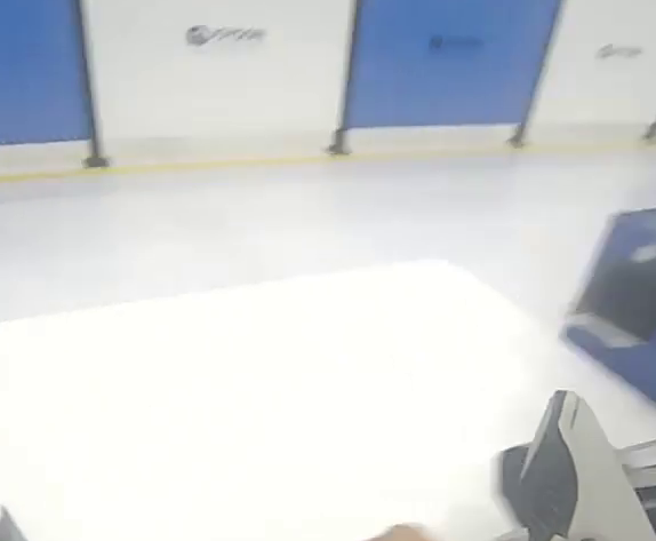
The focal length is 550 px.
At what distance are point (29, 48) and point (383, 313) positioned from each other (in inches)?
109.15

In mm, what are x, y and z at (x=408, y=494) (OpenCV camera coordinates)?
(66, 177, 420)

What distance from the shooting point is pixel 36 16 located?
2.659 m

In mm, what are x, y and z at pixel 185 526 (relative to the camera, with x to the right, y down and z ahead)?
(-103, 185, 367)

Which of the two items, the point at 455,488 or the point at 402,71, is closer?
the point at 455,488

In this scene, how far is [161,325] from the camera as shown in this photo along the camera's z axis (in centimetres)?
58.7

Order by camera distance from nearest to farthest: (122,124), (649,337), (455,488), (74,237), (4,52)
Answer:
(649,337) < (455,488) < (74,237) < (4,52) < (122,124)

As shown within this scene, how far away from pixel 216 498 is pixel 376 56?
134.97 inches

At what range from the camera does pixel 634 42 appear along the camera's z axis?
411.6 cm

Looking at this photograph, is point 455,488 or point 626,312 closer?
point 626,312

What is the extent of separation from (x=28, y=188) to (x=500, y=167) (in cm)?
279.4

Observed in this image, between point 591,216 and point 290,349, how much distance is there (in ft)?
9.827

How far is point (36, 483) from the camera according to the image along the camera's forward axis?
0.383 meters

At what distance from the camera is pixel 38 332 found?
1.798 feet

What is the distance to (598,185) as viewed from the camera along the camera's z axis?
141.55 inches

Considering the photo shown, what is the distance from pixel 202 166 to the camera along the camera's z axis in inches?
128.28

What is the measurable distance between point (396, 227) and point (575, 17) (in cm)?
213.6

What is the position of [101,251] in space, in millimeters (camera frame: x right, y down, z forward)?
(-948, -87, 2268)

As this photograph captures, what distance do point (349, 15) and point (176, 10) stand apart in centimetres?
96.4

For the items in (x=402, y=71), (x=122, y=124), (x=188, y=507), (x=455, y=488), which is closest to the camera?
(x=188, y=507)

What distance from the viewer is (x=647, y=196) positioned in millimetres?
3508

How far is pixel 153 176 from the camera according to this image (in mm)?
3064

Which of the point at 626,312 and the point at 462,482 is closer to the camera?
the point at 626,312
